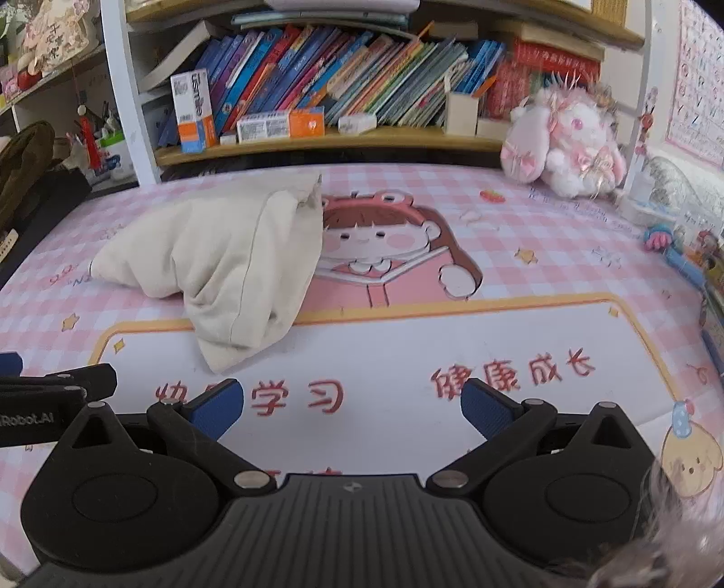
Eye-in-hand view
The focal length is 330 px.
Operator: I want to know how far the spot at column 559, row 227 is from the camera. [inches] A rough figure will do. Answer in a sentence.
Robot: Seen from the camera, the spot at column 559, row 227 lies at a depth of 14 in.
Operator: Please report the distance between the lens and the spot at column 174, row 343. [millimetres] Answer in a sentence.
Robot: From where the picture was taken, the spot at column 174, row 343 is about 245 mm away.
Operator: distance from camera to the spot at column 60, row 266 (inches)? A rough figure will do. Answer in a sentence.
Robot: Along the camera's viewing axis, the spot at column 60, row 266 is 14 in out.
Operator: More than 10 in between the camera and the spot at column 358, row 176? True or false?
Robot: true
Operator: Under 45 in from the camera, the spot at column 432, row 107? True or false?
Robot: true
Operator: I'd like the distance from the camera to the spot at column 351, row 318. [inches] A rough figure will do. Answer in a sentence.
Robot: In this image, the depth of the spot at column 351, row 318 is roughly 10 in.
